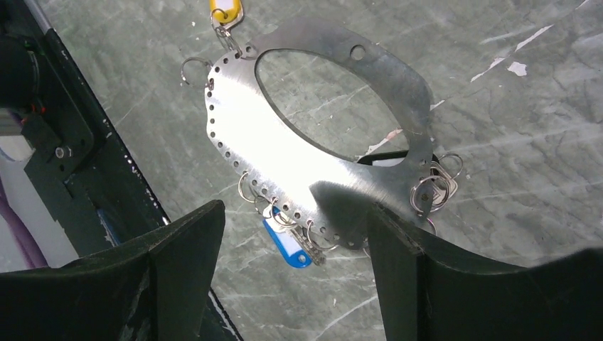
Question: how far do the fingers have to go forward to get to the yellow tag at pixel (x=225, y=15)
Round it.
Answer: 5 inches

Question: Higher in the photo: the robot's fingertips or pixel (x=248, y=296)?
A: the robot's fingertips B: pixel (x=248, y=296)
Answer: A

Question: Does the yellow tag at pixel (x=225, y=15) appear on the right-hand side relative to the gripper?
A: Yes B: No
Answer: B

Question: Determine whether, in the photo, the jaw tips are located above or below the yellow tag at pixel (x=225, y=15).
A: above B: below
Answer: B

